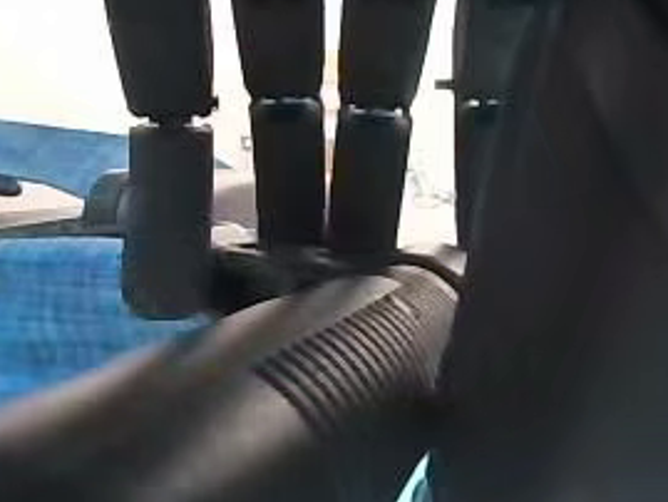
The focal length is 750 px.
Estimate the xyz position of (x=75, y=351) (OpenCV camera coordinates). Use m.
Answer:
(-0.067, 0.026, 0.196)

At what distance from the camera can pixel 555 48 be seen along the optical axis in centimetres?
6.1

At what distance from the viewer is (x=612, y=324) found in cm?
6.1

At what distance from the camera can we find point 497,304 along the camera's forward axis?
0.070 meters

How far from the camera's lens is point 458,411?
0.259ft

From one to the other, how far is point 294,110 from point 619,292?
108 millimetres

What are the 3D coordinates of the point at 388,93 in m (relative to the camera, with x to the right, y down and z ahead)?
(0.011, -0.032, 0.152)

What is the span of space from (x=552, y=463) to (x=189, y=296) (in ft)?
0.282

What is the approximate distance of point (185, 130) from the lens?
5.69 inches

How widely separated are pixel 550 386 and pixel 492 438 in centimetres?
1.0

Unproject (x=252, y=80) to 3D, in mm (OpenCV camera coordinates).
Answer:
(-17, -35, 154)

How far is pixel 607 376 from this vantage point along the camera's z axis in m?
0.063

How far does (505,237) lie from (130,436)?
1.91 inches

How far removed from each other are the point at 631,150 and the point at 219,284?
103 mm

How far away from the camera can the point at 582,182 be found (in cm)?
6.0

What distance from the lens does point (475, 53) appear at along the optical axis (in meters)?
0.125

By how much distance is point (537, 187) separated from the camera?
0.209 feet

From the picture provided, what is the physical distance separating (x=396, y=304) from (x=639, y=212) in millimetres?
75
